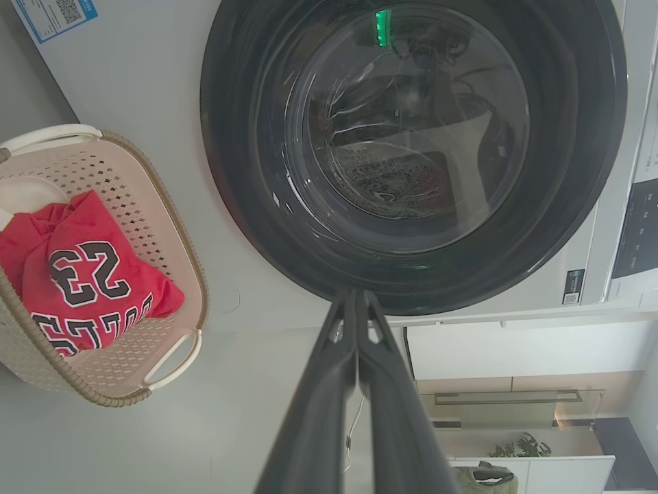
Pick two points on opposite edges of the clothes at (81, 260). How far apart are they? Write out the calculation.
Physical span ≈ 18.4 cm
Edge pixels: (50, 204), (122, 334)
Apparent span = √((122 - 50)² + (334 - 204)²) = 149 px
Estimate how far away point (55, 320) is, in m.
0.328
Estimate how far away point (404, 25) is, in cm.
36.6
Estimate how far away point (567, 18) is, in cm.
28.9
